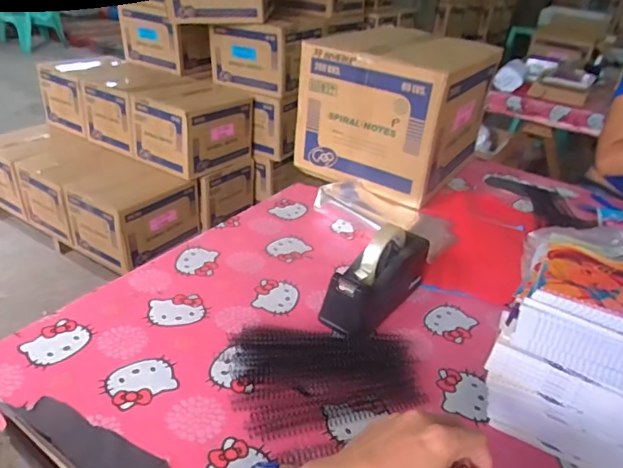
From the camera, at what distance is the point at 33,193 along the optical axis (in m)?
2.292

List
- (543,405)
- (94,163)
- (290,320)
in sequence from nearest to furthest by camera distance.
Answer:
(543,405) → (290,320) → (94,163)

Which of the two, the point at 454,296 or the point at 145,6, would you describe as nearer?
the point at 454,296

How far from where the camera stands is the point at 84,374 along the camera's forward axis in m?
0.627

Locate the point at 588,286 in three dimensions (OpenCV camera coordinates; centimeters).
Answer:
(29.5, 5.6, 51.8)

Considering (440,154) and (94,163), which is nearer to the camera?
(440,154)

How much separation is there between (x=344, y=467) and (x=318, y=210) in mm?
726

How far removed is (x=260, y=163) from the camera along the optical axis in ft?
8.471

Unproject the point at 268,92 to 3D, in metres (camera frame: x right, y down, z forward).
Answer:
(-0.211, -0.688, 2.388)

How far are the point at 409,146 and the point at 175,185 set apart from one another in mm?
1350

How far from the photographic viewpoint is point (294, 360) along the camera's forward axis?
26.32 inches

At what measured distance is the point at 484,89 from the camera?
4.080 ft

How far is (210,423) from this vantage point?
57.7 centimetres

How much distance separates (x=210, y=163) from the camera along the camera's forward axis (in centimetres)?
229.0

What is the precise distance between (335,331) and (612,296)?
0.358 meters

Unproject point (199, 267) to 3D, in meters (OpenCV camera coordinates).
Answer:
(-0.192, 0.058, 0.847)

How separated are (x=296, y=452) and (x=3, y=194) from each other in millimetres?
2523

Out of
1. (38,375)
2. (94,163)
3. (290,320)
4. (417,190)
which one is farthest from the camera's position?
(94,163)

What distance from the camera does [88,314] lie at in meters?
0.720

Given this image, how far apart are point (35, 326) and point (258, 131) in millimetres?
1936

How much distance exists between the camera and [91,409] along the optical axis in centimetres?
58.1

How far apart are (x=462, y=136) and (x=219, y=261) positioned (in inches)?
28.16

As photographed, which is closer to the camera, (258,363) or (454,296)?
(258,363)
